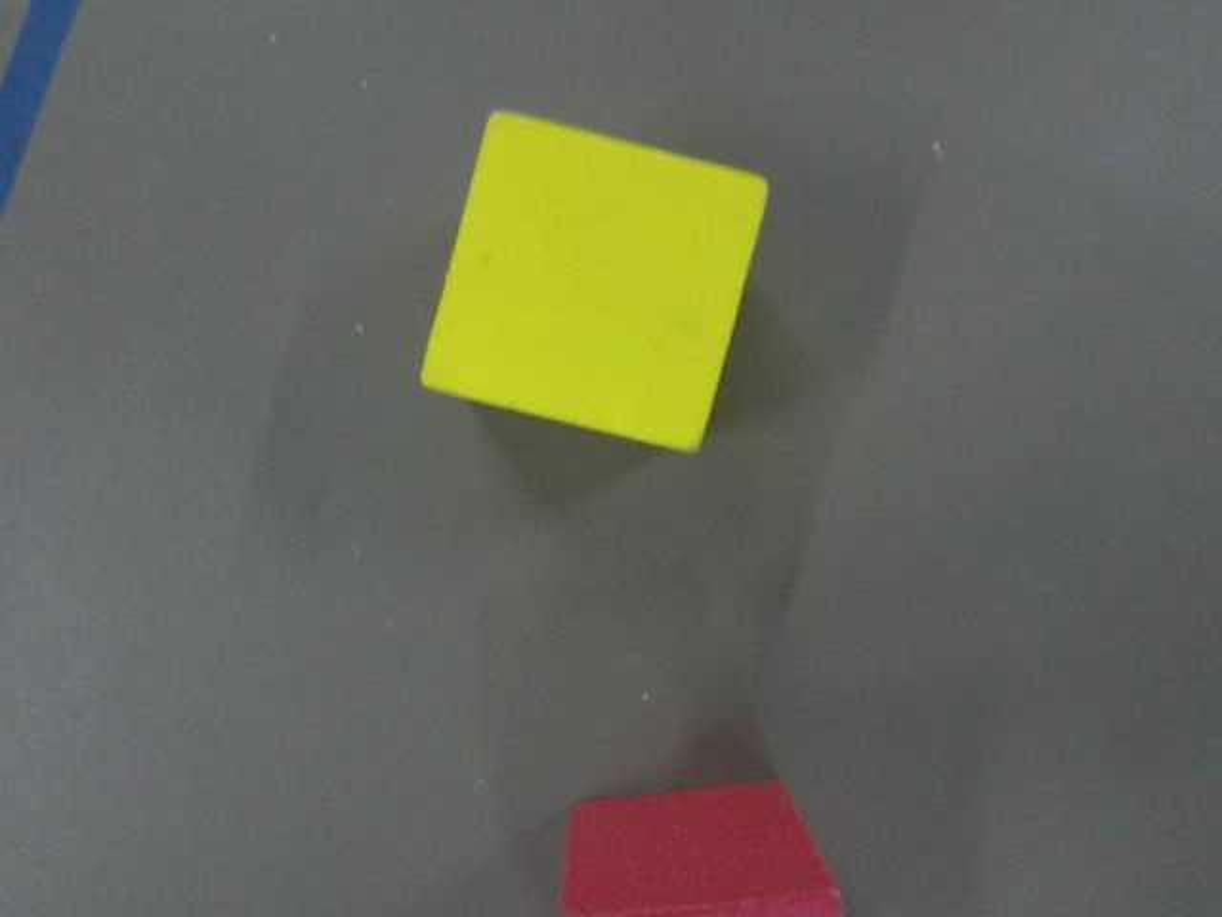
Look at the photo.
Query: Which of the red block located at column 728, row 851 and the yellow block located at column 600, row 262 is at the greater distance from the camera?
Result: The red block
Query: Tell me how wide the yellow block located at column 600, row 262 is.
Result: 4.9 cm
